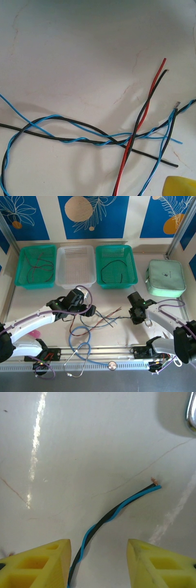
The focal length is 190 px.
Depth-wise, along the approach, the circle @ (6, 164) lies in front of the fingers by 8.8 centimeters.
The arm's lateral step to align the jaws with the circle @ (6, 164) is 6.9 centimeters to the left.
